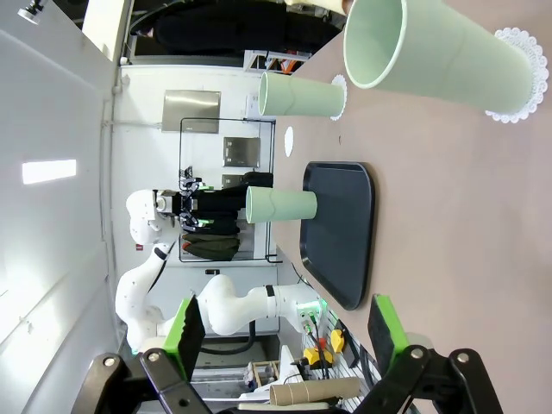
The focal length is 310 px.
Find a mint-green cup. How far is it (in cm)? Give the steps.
Position in the image: (267, 204)
Opposite edges: (281, 191), (281, 220)
Size in the image = 220 − 191 = 29 px
Physical size ≈ 6.7 cm
Distance from the camera = focal length × physical size ÷ size in the image = 310 × 6.7 ÷ 29 = 71.6 cm
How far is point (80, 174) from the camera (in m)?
2.92
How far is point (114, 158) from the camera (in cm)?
386.2
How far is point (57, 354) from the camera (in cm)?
222.5
